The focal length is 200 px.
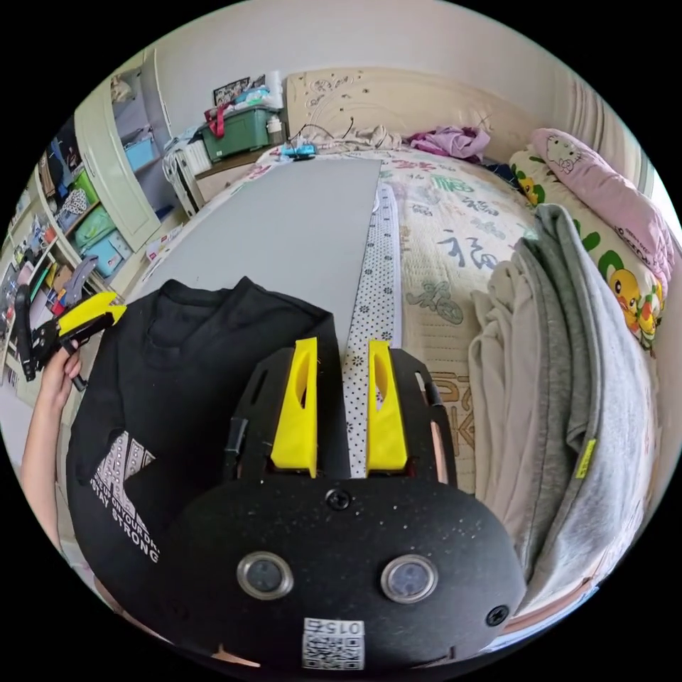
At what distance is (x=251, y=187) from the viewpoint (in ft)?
1.59

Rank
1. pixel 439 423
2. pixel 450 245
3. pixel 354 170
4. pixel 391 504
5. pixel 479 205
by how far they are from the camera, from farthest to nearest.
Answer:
pixel 354 170 → pixel 479 205 → pixel 450 245 → pixel 439 423 → pixel 391 504

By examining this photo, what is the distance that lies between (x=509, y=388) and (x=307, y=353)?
0.534 feet

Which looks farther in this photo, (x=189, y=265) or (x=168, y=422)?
(x=189, y=265)

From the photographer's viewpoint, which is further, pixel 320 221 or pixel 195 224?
pixel 195 224

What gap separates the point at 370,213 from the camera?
0.32 metres

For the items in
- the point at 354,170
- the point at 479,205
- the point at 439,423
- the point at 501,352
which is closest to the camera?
the point at 439,423

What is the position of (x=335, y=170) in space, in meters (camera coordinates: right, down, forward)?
(-0.018, -0.555, 0.490)

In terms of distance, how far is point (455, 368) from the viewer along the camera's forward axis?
0.17 metres

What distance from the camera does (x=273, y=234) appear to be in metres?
0.30

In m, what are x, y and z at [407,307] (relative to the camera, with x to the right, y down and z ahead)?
(0.072, -0.042, 0.210)

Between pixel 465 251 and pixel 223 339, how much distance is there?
1.205ft

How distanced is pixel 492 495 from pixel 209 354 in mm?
299

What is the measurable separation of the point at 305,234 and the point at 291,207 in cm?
13.1

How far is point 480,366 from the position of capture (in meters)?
0.17

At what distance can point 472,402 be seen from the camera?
158 mm

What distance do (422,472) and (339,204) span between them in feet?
1.42

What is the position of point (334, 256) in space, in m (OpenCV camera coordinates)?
(-0.010, -0.121, 0.255)

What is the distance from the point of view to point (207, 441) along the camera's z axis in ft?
0.48

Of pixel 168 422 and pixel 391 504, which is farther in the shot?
pixel 168 422

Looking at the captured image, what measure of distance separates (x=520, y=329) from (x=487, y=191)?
2.315 feet

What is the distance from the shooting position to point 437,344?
18.8cm

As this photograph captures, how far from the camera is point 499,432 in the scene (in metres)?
0.13
